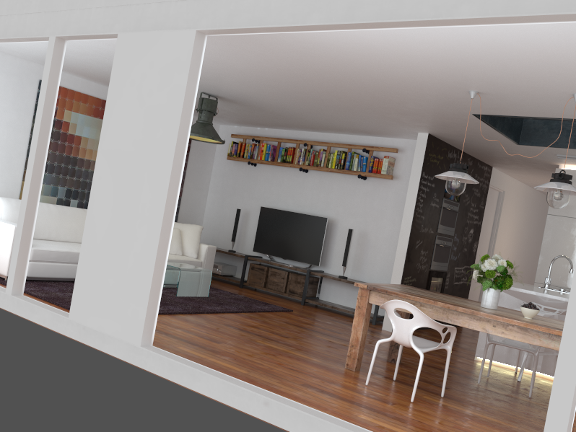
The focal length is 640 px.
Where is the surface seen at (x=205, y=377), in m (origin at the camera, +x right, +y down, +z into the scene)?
(-0.51, 1.00, 3.92)

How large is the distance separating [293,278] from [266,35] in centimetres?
486

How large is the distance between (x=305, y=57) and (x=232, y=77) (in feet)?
5.06

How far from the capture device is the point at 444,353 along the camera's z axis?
7.05 metres

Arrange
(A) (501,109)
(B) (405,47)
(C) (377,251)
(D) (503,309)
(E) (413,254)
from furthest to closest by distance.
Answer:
(C) (377,251) > (E) (413,254) > (A) (501,109) > (D) (503,309) > (B) (405,47)

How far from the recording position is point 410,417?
4.27 m

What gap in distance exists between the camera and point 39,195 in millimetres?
5146

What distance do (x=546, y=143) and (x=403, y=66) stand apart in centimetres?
312

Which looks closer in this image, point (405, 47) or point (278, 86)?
point (405, 47)

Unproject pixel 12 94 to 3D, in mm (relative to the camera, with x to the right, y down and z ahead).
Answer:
(-3342, -1471, 7753)

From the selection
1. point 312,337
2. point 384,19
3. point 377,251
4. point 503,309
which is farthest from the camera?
point 377,251

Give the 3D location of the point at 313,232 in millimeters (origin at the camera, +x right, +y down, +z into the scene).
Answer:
(367, 239, 9193)

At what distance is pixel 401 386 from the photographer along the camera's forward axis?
512 centimetres

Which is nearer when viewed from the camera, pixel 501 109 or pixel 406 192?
pixel 501 109

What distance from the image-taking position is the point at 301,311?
834 cm

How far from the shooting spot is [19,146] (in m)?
7.92

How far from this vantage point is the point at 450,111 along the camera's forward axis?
21.2 ft

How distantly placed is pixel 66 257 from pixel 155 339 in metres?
2.32

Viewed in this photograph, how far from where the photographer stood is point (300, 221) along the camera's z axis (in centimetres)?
935

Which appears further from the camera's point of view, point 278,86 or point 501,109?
point 278,86

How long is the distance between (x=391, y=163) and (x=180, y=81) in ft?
16.4

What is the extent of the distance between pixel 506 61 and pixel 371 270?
470 centimetres

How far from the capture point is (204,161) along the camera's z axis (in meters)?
10.6
